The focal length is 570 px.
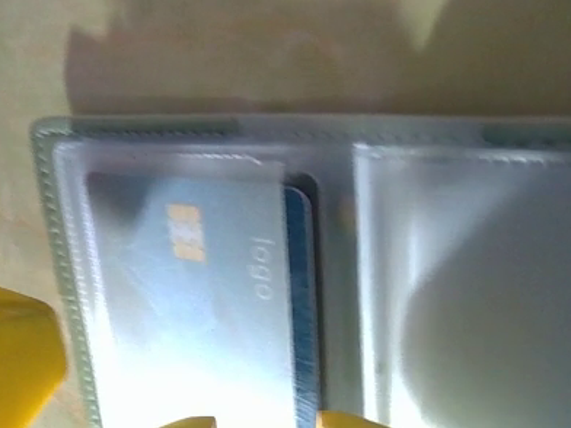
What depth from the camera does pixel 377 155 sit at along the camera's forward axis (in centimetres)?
8.8

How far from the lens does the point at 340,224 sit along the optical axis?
0.305 feet

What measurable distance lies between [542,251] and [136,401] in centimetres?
10.8

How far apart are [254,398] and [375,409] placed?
29 mm

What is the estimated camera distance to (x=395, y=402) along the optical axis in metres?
0.10

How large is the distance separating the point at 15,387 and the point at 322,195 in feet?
0.22

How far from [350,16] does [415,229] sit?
0.111ft

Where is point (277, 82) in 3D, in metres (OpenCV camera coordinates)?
(-0.001, -0.023, 0.098)

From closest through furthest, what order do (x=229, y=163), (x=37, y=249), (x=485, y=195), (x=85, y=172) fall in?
(x=485, y=195) → (x=229, y=163) → (x=85, y=172) → (x=37, y=249)

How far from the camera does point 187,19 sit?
105 mm

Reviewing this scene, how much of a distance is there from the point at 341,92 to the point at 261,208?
0.03 metres

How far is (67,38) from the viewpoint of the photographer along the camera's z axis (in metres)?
0.12

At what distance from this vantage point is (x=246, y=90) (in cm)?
10.2

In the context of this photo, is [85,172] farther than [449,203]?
Yes

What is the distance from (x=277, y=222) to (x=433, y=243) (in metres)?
0.03

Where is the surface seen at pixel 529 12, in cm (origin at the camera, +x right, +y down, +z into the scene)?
(3.1, -2.6, 7.4)

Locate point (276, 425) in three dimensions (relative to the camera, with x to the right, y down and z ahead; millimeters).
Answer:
(-2, 44, 117)

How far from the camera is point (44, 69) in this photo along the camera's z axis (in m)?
0.13

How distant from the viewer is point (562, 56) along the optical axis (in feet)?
0.24

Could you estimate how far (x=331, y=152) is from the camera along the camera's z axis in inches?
3.64

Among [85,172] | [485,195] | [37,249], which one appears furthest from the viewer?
[37,249]

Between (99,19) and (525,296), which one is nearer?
(525,296)

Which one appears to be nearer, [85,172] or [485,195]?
[485,195]
